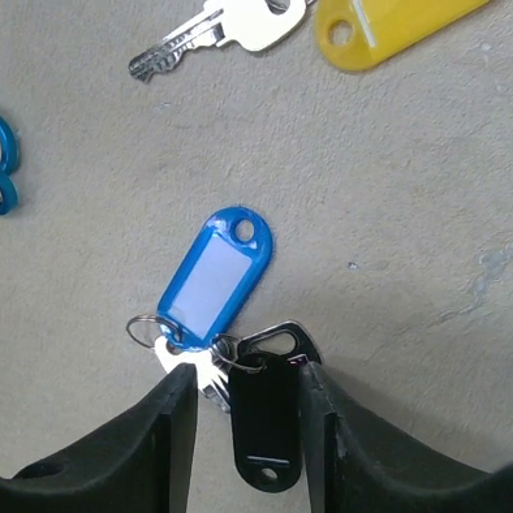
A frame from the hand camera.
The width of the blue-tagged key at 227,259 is two centimetres.
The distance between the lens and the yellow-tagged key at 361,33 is twelve centimetres.
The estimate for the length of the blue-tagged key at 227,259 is five centimetres.
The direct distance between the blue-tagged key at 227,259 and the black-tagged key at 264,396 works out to four centimetres.
